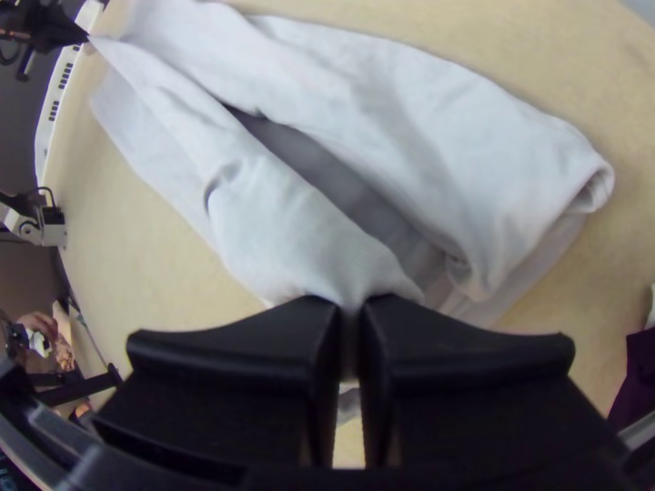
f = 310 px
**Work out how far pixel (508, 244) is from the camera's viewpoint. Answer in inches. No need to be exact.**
5 in

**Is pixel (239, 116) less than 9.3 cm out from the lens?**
No

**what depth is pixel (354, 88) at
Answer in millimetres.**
151 mm

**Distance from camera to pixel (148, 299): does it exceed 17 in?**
No

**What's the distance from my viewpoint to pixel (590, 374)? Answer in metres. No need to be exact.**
0.14 m

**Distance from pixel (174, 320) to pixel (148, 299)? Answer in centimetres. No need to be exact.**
5 cm

